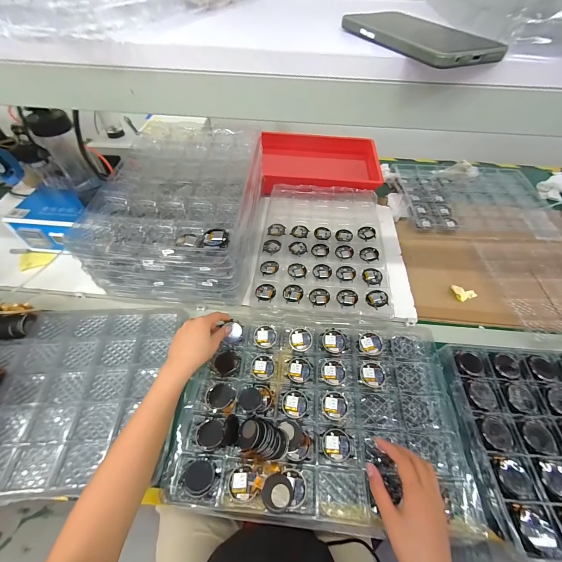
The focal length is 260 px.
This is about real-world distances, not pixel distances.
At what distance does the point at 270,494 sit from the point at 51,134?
0.720 metres

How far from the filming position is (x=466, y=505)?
36.3 centimetres

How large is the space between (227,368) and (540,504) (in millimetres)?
518

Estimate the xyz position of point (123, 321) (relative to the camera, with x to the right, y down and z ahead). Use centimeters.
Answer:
(-33.0, 8.5, 55.0)

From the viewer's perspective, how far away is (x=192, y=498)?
36.9 centimetres

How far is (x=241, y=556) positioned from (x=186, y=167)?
745 millimetres

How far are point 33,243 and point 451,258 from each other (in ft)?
3.500

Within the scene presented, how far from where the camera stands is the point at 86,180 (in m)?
0.590

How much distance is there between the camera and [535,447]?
42.0cm

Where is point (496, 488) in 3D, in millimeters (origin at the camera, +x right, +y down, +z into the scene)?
(315, 304, 384)

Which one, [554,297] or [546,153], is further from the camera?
[546,153]

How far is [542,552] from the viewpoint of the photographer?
349 mm

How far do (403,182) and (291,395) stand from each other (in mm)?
760

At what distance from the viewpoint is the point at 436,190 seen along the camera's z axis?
0.842 m

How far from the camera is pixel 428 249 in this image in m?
0.747

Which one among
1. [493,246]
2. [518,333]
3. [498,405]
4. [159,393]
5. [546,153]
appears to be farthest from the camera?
[546,153]

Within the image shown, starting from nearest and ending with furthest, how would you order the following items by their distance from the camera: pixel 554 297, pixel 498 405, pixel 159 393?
pixel 159 393, pixel 498 405, pixel 554 297

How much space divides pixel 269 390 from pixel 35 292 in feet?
1.855

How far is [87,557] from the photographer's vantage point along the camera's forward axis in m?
0.265

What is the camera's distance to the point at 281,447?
0.393 m

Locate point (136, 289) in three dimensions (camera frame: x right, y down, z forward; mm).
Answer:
(-297, 18, 538)

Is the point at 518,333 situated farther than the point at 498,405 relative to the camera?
Yes

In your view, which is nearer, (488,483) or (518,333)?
(488,483)
